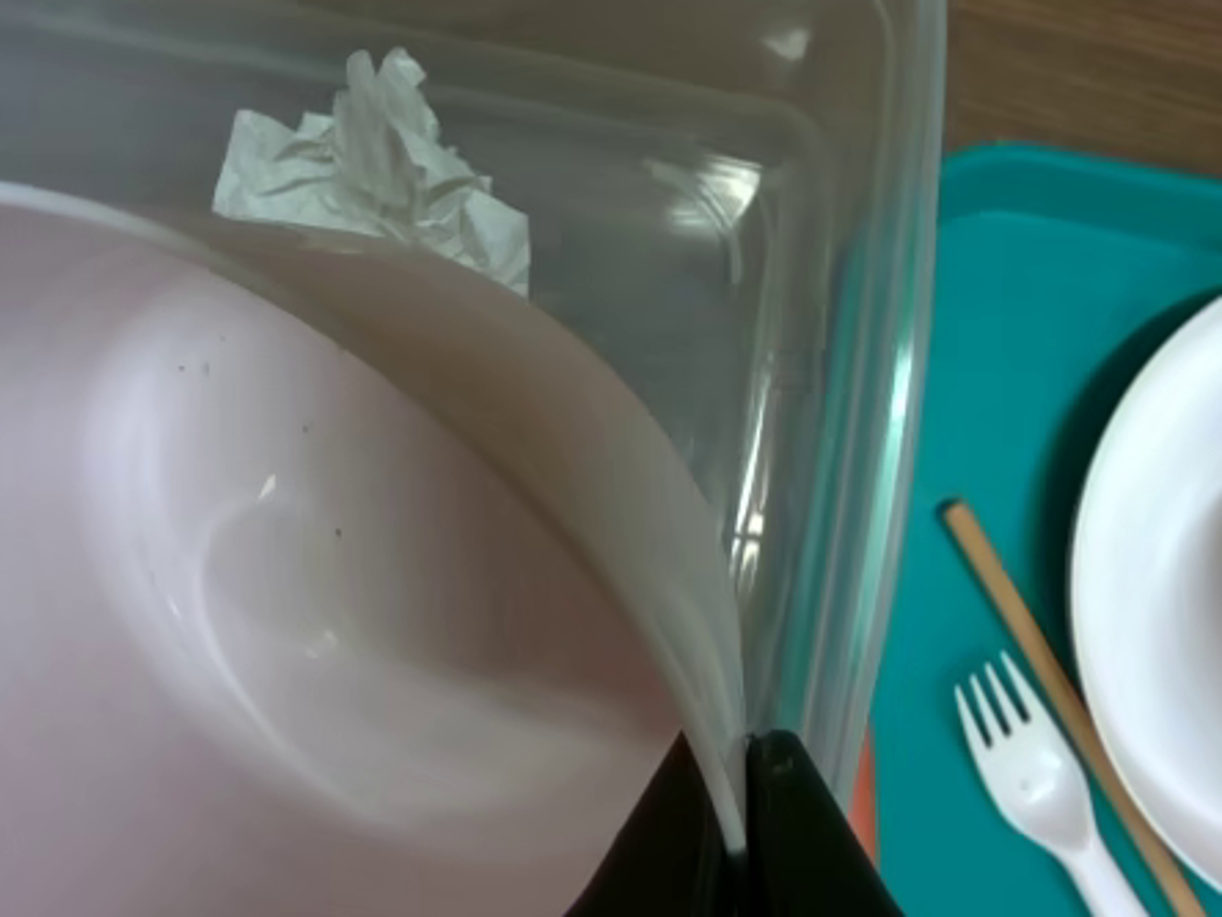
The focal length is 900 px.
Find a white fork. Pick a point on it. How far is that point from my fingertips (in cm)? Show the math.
Where the fingertips would meet: at (732, 768), depth ~ 9.5 cm
White fork: at (1027, 766), depth ~ 24.0 cm
Forward = object depth - fingertip depth = 24.0 - 9.5 = 14.5 cm
Right of the fingertips ~ 7.8 cm
Down from the fingertips ~ 5.1 cm
Distance = sqrt(forward**2 + right**2 + down**2) = sqrt(14.5**2 + 7.8**2 + 5.1**2) = 17.2 cm
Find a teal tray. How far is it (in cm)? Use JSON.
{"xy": [1096, 246], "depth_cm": 25.9}
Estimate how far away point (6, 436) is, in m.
0.108
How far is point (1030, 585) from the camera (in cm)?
24.8
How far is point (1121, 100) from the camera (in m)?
0.266
